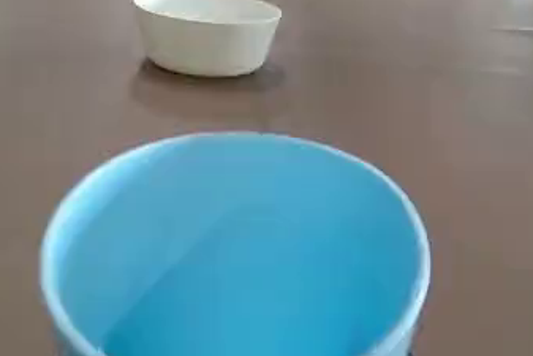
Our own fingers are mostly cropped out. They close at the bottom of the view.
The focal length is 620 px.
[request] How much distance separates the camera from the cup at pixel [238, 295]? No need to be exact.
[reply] It's about 16 centimeters away.
